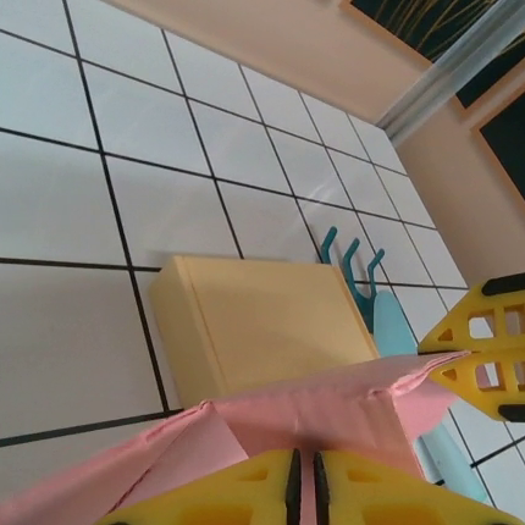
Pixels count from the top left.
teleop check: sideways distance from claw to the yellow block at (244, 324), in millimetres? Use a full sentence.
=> The lateral offset of the yellow block at (244, 324) from the gripper fingertips is 39 millimetres left.
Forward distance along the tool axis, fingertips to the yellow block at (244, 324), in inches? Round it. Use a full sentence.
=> Along the tool axis, the yellow block at (244, 324) sits beyond the tool tip by 8 inches.
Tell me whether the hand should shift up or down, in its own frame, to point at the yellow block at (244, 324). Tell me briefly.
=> Move down.
